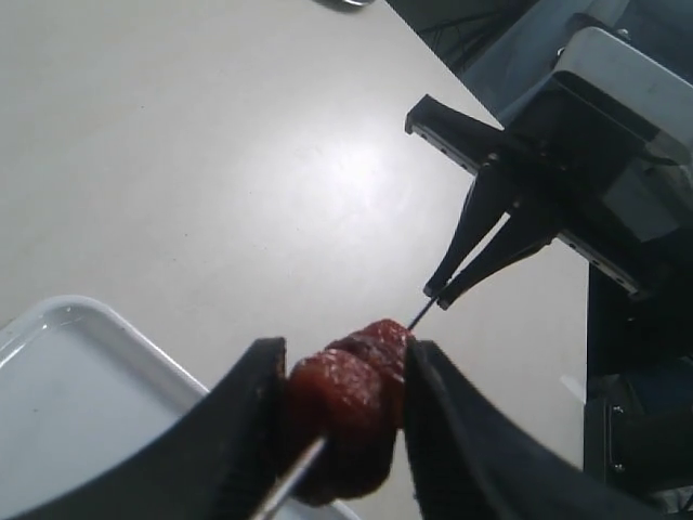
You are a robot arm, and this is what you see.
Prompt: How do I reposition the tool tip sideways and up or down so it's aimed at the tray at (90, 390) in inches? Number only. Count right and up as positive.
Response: -5.5, -4.3

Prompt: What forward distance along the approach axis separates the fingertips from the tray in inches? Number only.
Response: 5.6

